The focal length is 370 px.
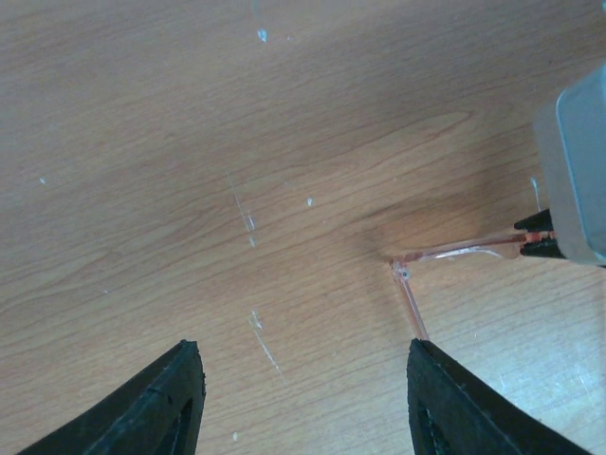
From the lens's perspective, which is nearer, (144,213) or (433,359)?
(433,359)

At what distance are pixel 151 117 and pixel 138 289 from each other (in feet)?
0.34

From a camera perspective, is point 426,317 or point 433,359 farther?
point 426,317

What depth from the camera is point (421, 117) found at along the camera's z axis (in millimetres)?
219

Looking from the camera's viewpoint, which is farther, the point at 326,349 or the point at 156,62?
the point at 156,62

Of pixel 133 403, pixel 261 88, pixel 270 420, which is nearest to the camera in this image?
pixel 133 403

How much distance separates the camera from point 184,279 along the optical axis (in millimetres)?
212

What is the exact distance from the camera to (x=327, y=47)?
225 mm

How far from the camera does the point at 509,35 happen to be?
8.75 inches

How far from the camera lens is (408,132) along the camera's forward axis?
218 millimetres

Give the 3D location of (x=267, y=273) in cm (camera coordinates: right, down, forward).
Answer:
(-2.0, 2.6, 21.2)

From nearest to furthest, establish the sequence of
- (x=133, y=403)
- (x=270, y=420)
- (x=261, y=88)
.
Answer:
(x=133, y=403) → (x=270, y=420) → (x=261, y=88)

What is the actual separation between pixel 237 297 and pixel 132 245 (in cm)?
6.9

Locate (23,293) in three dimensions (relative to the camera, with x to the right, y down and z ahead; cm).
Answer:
(-16.4, 3.9, 21.4)

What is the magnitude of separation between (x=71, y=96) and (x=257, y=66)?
0.12 metres

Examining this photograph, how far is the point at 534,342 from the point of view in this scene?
0.667 ft

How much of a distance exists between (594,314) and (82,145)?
0.31m

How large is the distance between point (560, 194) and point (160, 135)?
0.20 m

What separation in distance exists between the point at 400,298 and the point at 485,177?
0.09 m

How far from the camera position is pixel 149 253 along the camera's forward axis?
0.21m

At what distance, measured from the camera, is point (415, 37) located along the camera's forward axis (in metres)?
0.22

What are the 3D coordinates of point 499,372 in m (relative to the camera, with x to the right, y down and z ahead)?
(0.107, 0.079, 0.202)

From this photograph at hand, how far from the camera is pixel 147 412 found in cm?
6.3
